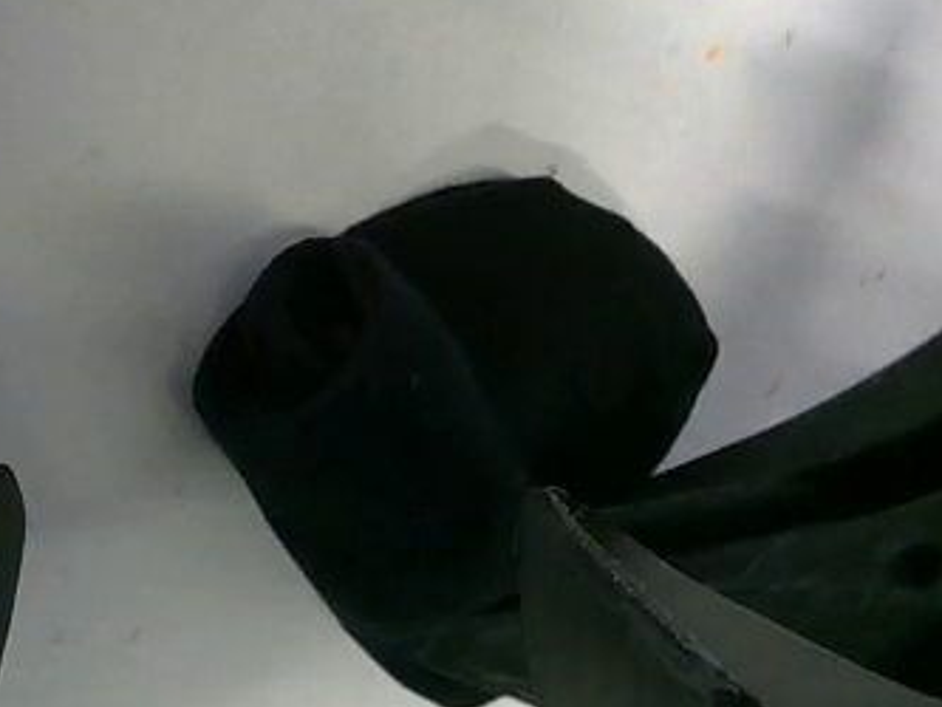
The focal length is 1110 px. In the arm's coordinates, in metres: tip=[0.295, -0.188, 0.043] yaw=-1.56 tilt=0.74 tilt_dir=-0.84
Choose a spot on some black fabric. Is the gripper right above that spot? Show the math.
Black fabric: pixel (465, 352)
Going straight down, the gripper lands at: (150, 408)
Error right in the image ≈ 0.046 m
Error up in the image ≈ 0.008 m
Image right, in the arm's axes = (cos(yaw), sin(yaw)) = (cos(-1.56), sin(-1.56)) = (0.011, -1.000)
Image up, in the arm's axes = (-sin(yaw), cos(yaw)) = (1.000, 0.011)
Move = error right × image right + error up × image up = 0.046 × (0.011, -1.000) + 0.008 × (1.000, 0.011) = (0.009, -0.046) m
Target = tip + move = (0.295, -0.188) + (0.009, -0.046) = (0.304, -0.234) m
Length of the move = √(0.009² + (-0.046)²) = 0.047 m
Lined up (within 0.02 m)? 0.047 ≥ 0.02, so no
